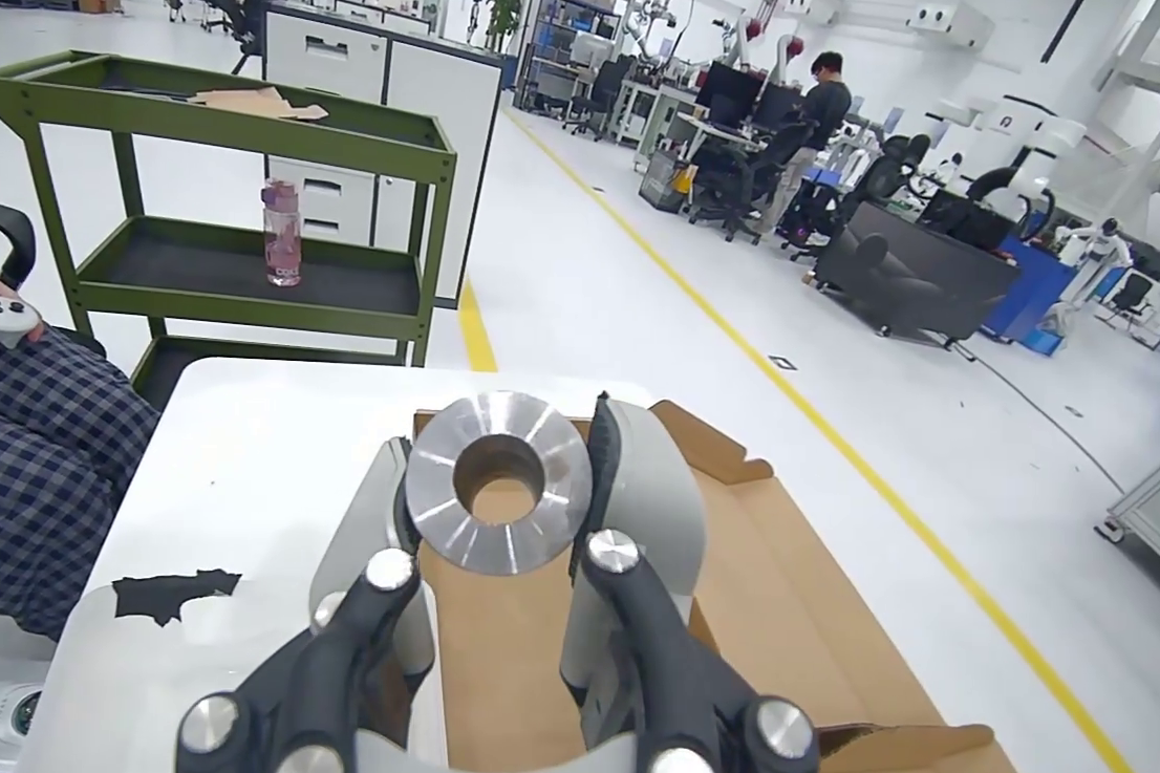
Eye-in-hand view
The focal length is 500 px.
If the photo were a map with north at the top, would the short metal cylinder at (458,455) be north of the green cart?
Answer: no
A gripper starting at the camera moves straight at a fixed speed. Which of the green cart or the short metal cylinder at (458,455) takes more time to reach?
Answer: the green cart
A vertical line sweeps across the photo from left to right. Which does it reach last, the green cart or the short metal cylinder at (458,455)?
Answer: the short metal cylinder
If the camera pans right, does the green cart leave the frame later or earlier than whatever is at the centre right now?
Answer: earlier
